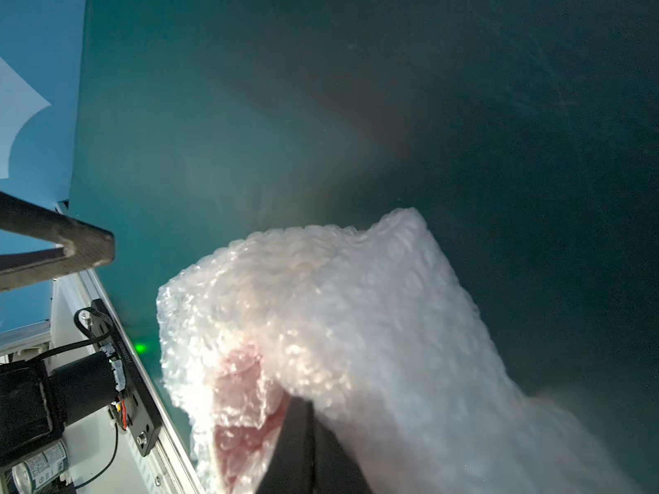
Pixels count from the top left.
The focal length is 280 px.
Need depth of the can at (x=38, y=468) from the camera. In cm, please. Approx. 53.4 centimeters
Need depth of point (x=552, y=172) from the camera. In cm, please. Approx. 10.9 centimeters
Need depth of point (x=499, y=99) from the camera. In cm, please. Approx. 11.3 centimeters
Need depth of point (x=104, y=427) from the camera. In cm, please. Approx. 41.4 centimeters
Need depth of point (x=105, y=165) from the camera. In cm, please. Approx. 31.6 centimeters
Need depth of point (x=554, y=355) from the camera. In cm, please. Approx. 11.5 centimeters
